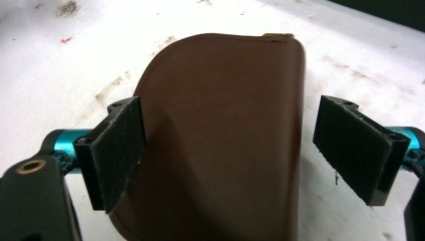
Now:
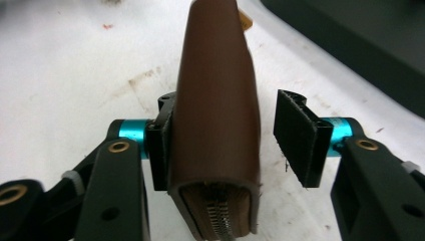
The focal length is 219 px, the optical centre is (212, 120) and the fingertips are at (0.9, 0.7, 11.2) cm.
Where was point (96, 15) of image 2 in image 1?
[53, 31]
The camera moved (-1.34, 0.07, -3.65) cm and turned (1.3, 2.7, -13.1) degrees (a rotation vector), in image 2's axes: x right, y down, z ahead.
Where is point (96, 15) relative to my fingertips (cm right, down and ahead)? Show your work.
In image 1: (53, 31)
Lens distortion: small
Corrected for the turn = (53, 31) rotated by (-1.3, -2.7, 13.1) degrees = (63, -2)
Shift in x = 63 - 96 = -33 px
Pixels from centre = 63 - 212 = -149 px
Depth = (focal length * move right - pixels from centre * move ahead) / shift = (219 * (-1.34) - (-149) * (-3.65)) / (-33) = (-293.46 - 543.85) / (-33) = -837.31 / (-33) = 25.4 cm
Right of the camera ≈ -13.6 cm
Down from the camera ≈ -12.3 cm
From the fingertips = (right, down, depth) - fingertips = (-13.6, -12.3, 25.4) - (0.9, 0.7, 11.2) = (-14.5, -13.0, 14.2) cm
Would the fingertips close on that exact spot? no
